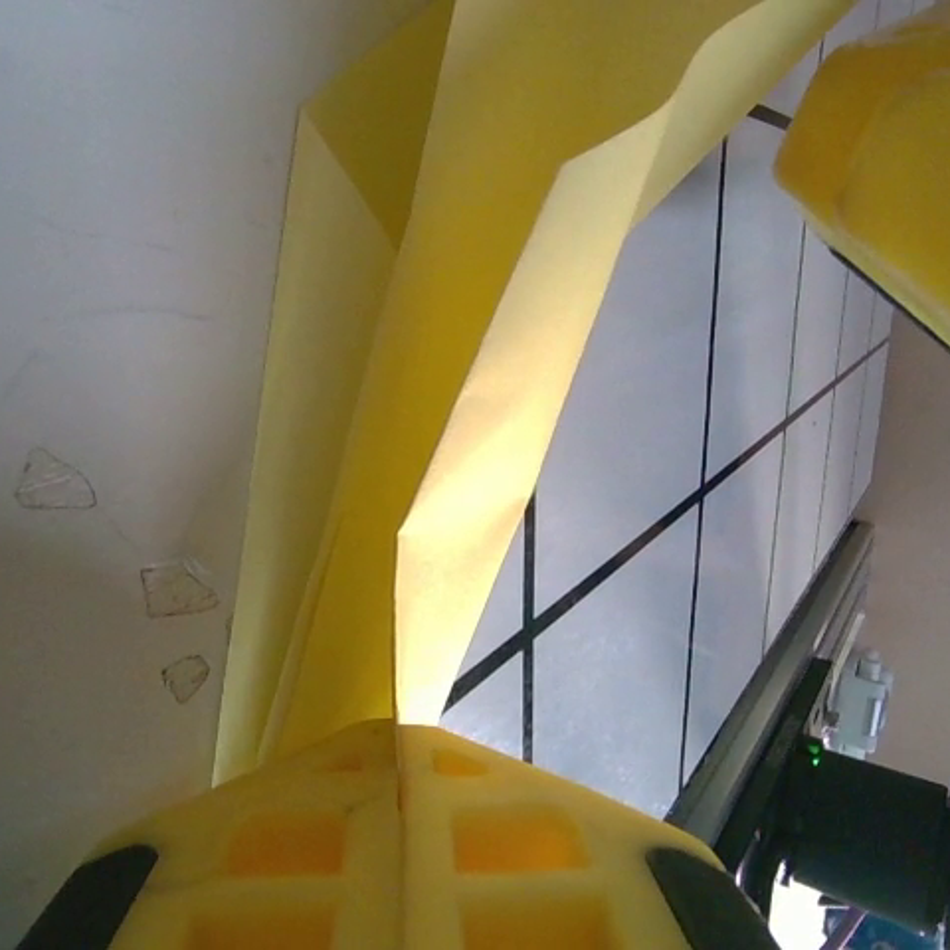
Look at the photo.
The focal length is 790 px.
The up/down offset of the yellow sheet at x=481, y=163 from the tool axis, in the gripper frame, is 6.6 cm up.
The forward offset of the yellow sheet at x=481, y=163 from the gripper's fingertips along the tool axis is 1.1 cm.
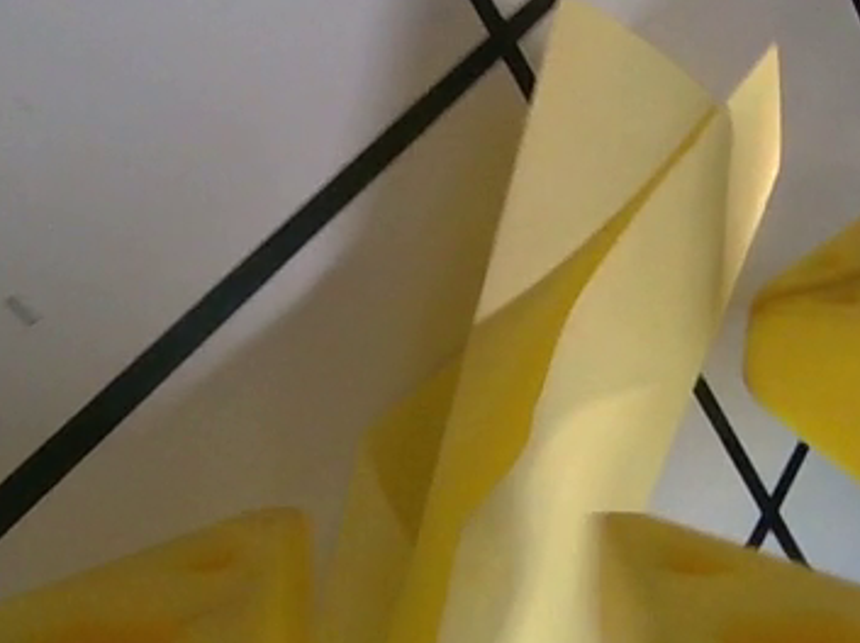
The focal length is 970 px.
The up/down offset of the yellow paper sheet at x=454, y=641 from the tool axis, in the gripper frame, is 1.7 cm down.
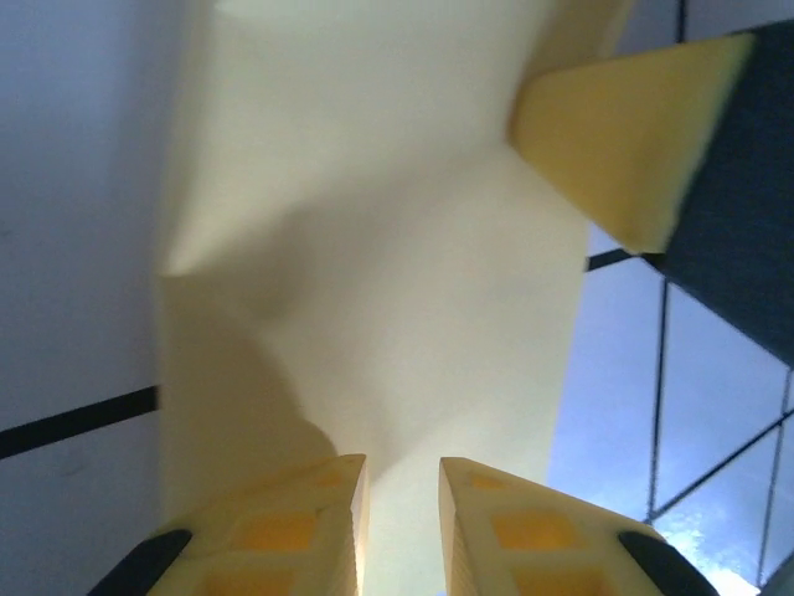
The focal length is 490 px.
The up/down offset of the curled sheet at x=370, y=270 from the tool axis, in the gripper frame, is 3.6 cm up.
